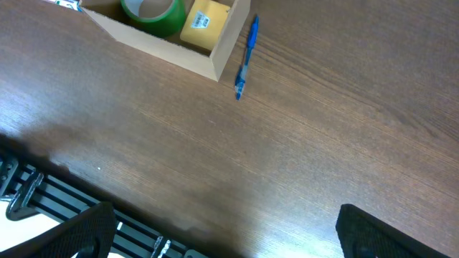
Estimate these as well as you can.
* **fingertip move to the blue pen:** 38 millimetres to the right, 48 millimetres up and 340 millimetres forward
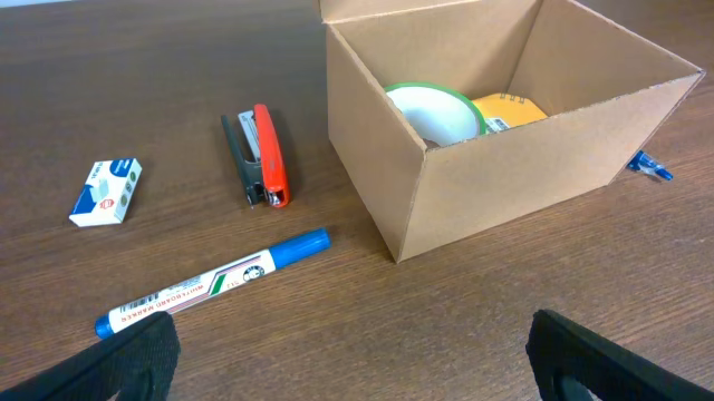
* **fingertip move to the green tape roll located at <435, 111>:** 62 millimetres to the right, 9 millimetres up and 221 millimetres forward
